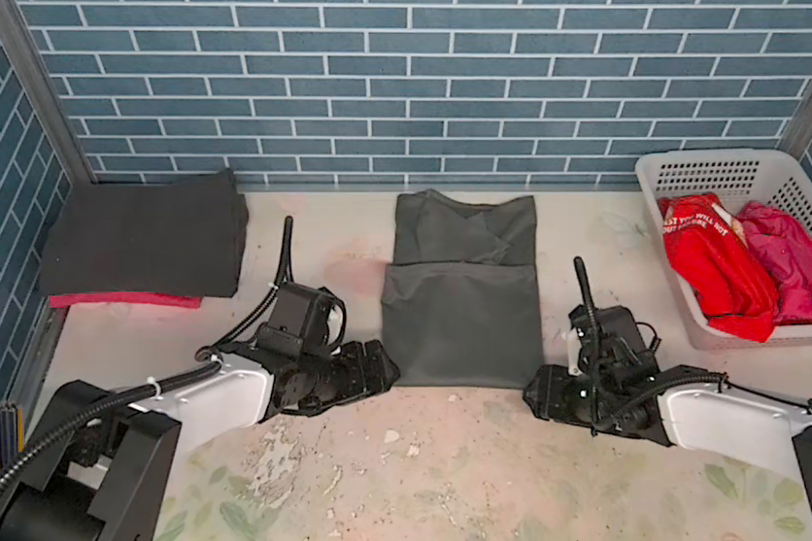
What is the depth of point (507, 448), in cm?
93.8
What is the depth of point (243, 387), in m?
0.635
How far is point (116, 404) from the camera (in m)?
0.519
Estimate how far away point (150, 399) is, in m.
0.533
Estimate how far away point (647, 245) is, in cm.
117.7
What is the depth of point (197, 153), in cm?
122.1
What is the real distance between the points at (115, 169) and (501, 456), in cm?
81.2
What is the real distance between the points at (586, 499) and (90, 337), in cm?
73.3
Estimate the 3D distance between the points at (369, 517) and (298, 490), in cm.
9.6
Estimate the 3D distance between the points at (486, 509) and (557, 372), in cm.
19.4
